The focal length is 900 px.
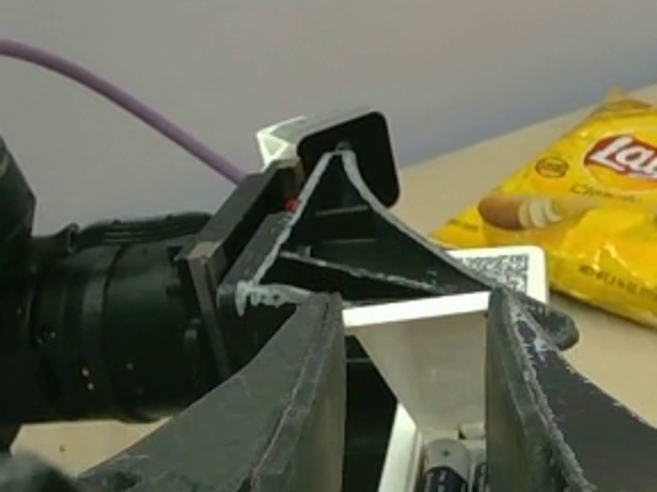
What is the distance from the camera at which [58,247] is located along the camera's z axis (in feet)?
0.945

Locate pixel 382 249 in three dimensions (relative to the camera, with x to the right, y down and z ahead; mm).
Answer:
(16, 1, 261)

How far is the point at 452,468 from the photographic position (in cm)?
17.6

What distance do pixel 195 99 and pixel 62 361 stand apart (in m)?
0.388

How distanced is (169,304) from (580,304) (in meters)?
0.350

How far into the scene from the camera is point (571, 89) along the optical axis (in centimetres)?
76.8

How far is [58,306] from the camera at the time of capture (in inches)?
10.84

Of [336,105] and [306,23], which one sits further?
[336,105]

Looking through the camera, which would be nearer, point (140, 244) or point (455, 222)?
point (140, 244)

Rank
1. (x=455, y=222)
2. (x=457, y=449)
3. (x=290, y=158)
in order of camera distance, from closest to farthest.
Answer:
(x=457, y=449)
(x=290, y=158)
(x=455, y=222)

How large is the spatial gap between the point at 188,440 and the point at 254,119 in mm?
587

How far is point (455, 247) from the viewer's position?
577 millimetres

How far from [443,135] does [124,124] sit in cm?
25.9

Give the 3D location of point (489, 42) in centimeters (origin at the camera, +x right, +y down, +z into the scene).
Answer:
(12.9, -16.4, 70.8)

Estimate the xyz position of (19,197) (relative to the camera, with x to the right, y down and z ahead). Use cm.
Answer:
(-9.0, -1.5, 27.4)

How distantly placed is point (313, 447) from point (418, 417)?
0.076m

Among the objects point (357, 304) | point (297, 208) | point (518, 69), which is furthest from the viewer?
point (518, 69)

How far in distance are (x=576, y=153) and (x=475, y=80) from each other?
12.5cm

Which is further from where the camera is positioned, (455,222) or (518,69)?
(518,69)

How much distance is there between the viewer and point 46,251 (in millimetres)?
286

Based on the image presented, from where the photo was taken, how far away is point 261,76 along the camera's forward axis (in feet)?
2.124

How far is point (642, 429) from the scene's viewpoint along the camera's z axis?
0.088 meters

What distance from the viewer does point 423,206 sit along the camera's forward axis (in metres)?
0.652
